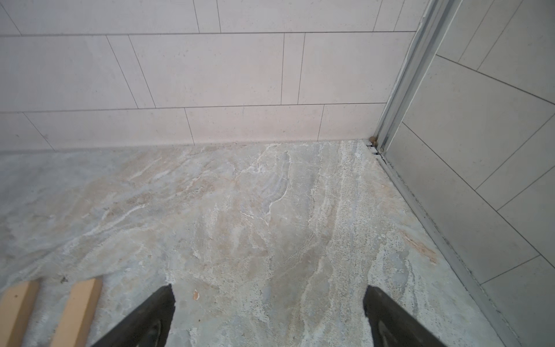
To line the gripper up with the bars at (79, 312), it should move 21 centimeters left and 13 centimeters down.
